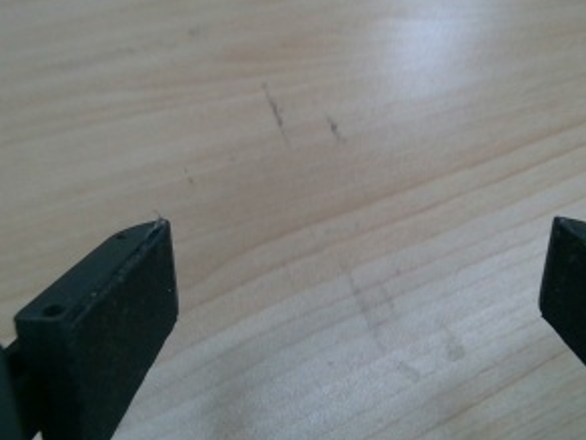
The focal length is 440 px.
What's the depth of the spot at (29, 348) in this frame? Approximately 6.3 cm.
checking depth order, the spot at (113, 328) or the spot at (304, 252) nearer the camera? I'd say the spot at (113, 328).
Of the spot at (43, 201) and the spot at (370, 272), which is a longer way from the camera? The spot at (43, 201), I'd say.
How far into the scene is the spot at (33, 274), counting from the camera? Depth: 15.4 cm.
How far apart, point to point, are the spot at (33, 274) and the spot at (43, 201)? Roughly 3.2 cm.
What depth would a depth sensor at the camera report for the spot at (81, 384)? Depth: 6.5 cm.
Kindly provide the distance between the spot at (304, 252) and the spot at (81, 384). 9.6 cm or so.
